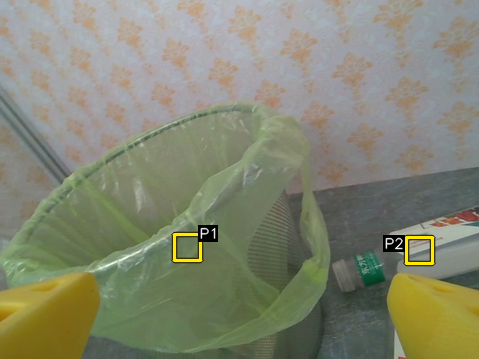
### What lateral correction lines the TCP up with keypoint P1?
0.034 meters left

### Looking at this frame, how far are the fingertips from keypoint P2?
0.329 meters

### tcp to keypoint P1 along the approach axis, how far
0.074 meters

